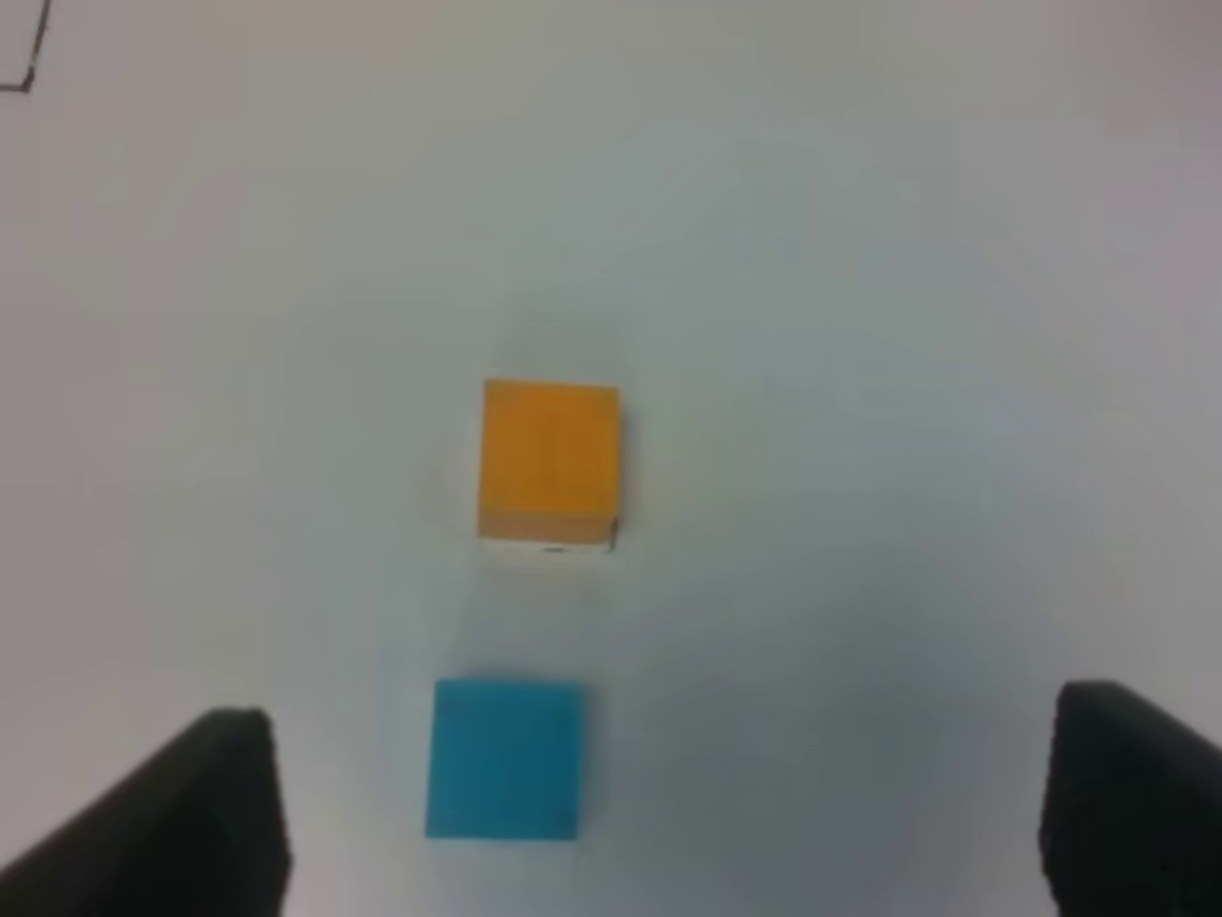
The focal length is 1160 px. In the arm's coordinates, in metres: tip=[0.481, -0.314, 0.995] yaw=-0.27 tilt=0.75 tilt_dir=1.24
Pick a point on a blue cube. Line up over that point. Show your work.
Blue cube: pixel (506, 736)
Spot straight below the gripper: (552, 837)
Gap right in the image ~ -0.012 m
Gap up in the image ~ 0.026 m
Image right, in the arm's axes = (cos(yaw), sin(yaw)) = (cos(-0.27), sin(-0.27)) = (0.964, -0.267)
Image up, in the arm's axes = (-sin(yaw), cos(yaw)) = (0.267, 0.964)
Move = gap right * image right + gap up * image up = -0.012 * (0.964, -0.267) + 0.026 * (0.267, 0.964) = (-0.005, 0.028) m
Goal = tip + move = (0.481, -0.314) + (-0.005, 0.028) = (0.476, -0.286) m
Distance to move = sqrt((-0.005)**2 + 0.028**2) = 0.028 m
Lined up before the move (within 0.02 m)? 0.028 >= 0.02, so no
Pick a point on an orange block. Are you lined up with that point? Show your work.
Orange block: pixel (548, 457)
Spot straight below the gripper: (552, 837)
Gap right in the image ~ -0.002 m
Gap up in the image ~ 0.104 m
Image right, in the arm's axes = (cos(yaw), sin(yaw)) = (cos(-0.27), sin(-0.27)) = (0.964, -0.267)
Image up, in the arm's axes = (-sin(yaw), cos(yaw)) = (0.267, 0.964)
Move = gap right * image right + gap up * image up = -0.002 * (0.964, -0.267) + 0.104 * (0.267, 0.964) = (0.026, 0.101) m
Goal = tip + move = (0.481, -0.314) + (0.026, 0.101) = (0.507, -0.213) m
Distance to move = sqrt(0.026**2 + 0.101**2) = 0.104 m
Lined up (within 0.02 m)? 0.104 >= 0.02, so no
